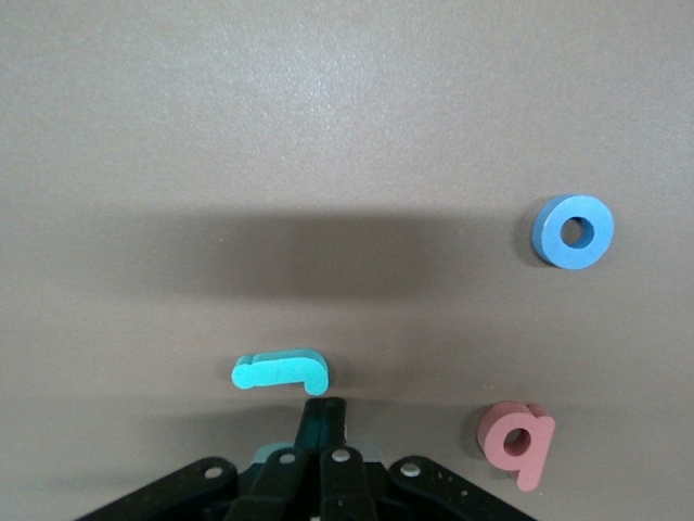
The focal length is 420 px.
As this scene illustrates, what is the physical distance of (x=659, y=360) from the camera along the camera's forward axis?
0.159 meters

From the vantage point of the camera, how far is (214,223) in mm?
141

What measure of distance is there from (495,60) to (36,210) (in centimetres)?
15.7

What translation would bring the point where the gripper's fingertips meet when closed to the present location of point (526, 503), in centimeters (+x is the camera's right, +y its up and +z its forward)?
(8.2, -3.5, 0.6)

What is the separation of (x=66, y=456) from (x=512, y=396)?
0.557ft

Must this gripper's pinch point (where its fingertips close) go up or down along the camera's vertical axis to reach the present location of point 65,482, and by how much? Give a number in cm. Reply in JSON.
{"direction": "down", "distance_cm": 2.0}

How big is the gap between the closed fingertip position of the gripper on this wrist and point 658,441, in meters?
0.134

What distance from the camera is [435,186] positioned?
0.463 ft

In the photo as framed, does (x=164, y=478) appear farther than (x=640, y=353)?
No

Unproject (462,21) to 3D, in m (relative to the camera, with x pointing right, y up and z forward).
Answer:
(0.035, 0.076, 0.130)

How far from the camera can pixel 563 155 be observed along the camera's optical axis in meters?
0.141

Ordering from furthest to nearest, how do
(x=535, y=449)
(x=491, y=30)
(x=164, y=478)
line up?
(x=535, y=449), (x=491, y=30), (x=164, y=478)

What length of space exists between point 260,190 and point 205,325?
0.169 ft

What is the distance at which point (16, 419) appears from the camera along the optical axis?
0.153 m

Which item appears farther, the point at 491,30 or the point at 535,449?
the point at 535,449

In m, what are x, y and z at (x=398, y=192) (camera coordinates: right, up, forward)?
(0.016, 0.024, 0.141)

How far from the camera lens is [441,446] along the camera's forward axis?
0.163 m

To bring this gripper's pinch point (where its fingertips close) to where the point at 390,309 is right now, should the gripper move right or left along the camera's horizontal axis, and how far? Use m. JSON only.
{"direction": "right", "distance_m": 0.025}

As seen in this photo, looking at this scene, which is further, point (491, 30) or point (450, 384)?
point (450, 384)

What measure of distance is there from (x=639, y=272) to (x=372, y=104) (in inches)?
4.44

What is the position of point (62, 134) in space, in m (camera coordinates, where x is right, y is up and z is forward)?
(-0.092, 0.042, 0.133)

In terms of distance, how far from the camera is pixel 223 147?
136mm

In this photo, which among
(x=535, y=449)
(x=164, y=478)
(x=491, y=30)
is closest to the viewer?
(x=164, y=478)

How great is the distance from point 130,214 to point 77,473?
10.3 cm

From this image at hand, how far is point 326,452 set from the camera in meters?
0.119

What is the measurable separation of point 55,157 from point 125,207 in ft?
0.085

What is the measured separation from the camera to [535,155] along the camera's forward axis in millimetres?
140
